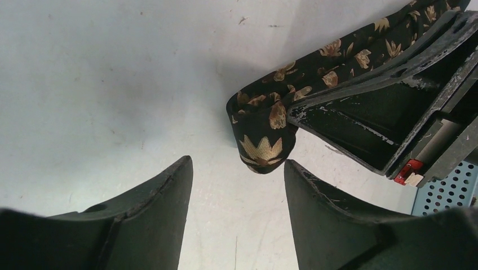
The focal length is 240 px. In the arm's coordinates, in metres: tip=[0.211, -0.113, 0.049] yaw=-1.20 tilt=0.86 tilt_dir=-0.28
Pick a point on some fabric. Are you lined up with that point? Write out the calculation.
Fabric: at (366, 49)
Where the gripper would land if it went straight down: (203, 147)
Gap right in the picture ≈ 0.196 m
Gap up in the picture ≈ 0.082 m
Picture right, in the arm's axes = (cos(yaw), sin(yaw)) = (cos(-1.20), sin(-1.20)) = (0.362, -0.932)
Picture up, in the arm's axes = (-sin(yaw), cos(yaw)) = (0.932, 0.362)
Move = gap right × picture right + gap up × picture up = 0.196 × (0.362, -0.932) + 0.082 × (0.932, 0.362) = (0.147, -0.153) m
Target = tip + move = (0.211, -0.113) + (0.147, -0.153) = (0.358, -0.266) m
Distance to move = √(0.147² + (-0.153)²) = 0.212 m
Lined up (within 0.02 m)? 0.212 ≥ 0.02, so no
